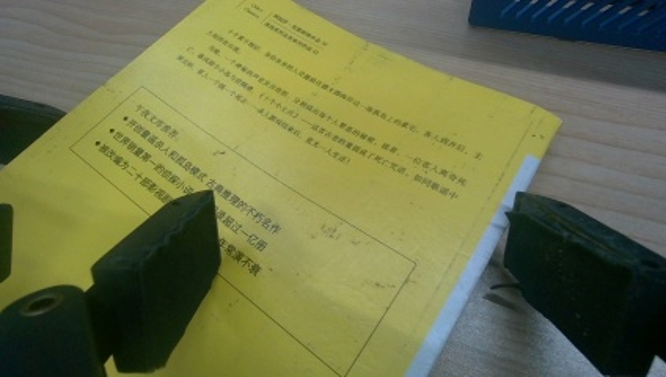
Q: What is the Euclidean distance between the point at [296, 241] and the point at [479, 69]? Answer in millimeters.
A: 111 mm.
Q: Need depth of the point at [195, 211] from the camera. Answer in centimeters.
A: 7 cm.
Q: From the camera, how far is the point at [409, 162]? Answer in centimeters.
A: 11 cm.
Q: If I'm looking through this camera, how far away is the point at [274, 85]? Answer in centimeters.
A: 13 cm.
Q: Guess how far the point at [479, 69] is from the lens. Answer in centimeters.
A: 15 cm.
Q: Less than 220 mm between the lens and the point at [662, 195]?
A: Yes.
